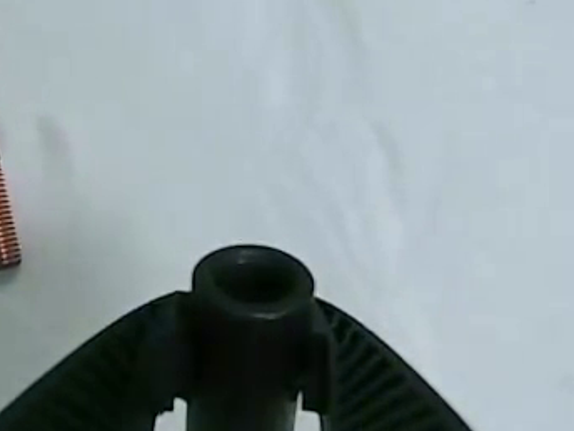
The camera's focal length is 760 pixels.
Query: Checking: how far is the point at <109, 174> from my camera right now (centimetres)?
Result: 19.9 centimetres
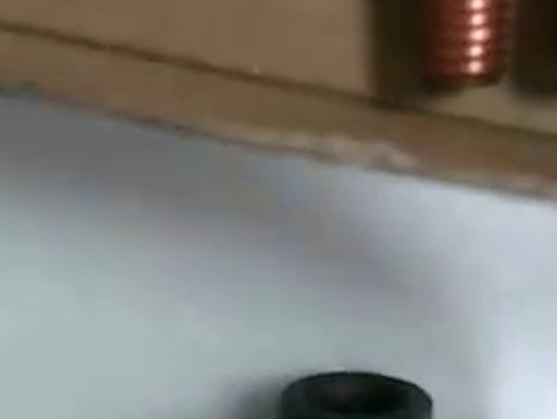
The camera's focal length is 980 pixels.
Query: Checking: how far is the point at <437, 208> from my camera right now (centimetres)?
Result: 12.4 centimetres
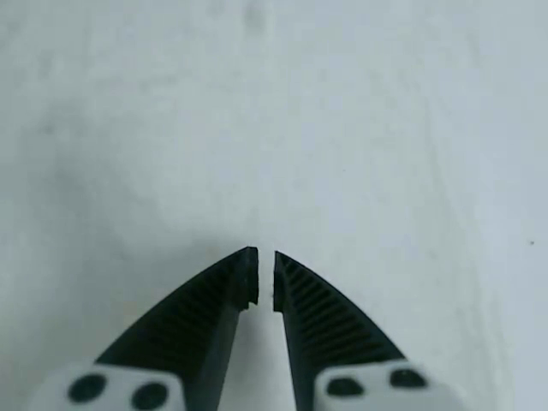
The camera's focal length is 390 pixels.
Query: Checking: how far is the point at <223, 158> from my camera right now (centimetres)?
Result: 15.7 centimetres
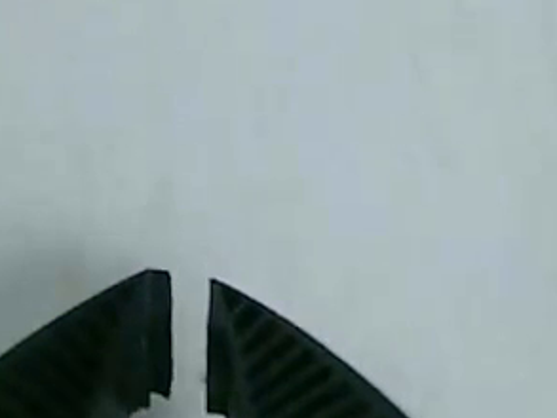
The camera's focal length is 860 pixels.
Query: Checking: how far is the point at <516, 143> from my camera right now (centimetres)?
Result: 14.8 centimetres
